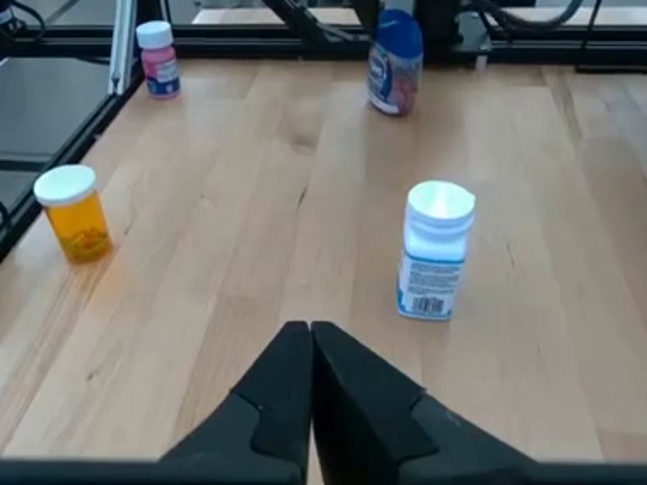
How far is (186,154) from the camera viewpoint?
21.57 inches

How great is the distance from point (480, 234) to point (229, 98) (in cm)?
33.8

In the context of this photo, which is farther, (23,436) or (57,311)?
(57,311)

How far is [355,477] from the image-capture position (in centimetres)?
7.1

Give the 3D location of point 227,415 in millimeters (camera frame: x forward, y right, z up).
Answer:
(66, -12, -21)

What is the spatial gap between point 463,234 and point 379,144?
0.772ft

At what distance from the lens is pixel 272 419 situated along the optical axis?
0.214 feet

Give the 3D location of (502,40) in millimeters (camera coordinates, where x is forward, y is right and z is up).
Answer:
(711, 217, 248)

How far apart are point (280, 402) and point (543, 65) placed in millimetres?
709

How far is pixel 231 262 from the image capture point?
1.399 ft

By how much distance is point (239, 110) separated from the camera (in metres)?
0.615

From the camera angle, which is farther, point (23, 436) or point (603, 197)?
point (603, 197)

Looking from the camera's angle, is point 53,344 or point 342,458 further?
point 53,344

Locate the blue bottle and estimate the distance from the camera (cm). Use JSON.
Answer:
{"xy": [395, 65], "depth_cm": 56.8}

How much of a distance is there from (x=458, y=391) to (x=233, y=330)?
149mm

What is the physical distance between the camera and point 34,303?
0.391m

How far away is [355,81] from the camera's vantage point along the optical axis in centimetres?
66.4

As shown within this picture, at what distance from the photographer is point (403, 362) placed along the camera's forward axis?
0.354m
